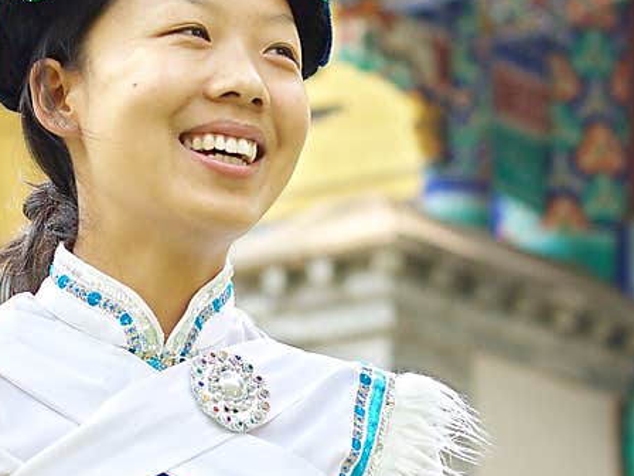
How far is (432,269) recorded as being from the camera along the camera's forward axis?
15033 millimetres

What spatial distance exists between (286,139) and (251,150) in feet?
0.19

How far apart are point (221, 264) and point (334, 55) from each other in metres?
11.5

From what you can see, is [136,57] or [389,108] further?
[389,108]

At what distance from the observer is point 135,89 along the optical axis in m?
3.78

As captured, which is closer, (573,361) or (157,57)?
(157,57)

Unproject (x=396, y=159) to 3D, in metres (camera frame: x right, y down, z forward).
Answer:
(0.29, -0.28, 16.09)

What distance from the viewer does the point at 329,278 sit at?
14918mm

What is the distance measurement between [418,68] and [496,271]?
823mm

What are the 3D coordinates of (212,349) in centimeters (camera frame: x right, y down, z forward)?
(-9, 10, 390)

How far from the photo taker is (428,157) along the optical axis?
52.1ft

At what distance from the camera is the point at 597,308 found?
15.9 meters

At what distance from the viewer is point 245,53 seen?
383 centimetres

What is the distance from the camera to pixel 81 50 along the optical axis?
3880 millimetres

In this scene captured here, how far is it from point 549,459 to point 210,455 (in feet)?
39.9

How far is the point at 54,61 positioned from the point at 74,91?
0.12ft

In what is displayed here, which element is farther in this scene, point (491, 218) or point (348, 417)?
point (491, 218)

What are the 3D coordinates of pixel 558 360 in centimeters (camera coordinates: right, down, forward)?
(87, 44, 1596)

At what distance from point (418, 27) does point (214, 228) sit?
38.7ft

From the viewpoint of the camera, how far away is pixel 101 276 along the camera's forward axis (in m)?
3.87

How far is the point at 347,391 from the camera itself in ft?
12.9
